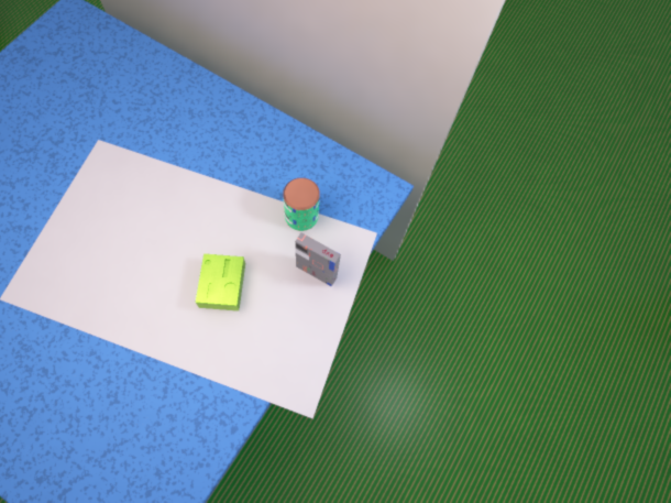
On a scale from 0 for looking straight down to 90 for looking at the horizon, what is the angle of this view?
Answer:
22 deg
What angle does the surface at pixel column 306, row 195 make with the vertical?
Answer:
90 deg
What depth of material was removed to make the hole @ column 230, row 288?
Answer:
4 mm
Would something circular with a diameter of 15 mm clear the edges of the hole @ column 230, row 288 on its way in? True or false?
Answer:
true
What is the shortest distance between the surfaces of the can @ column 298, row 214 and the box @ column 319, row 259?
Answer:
62 mm
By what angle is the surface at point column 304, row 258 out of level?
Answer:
90 deg
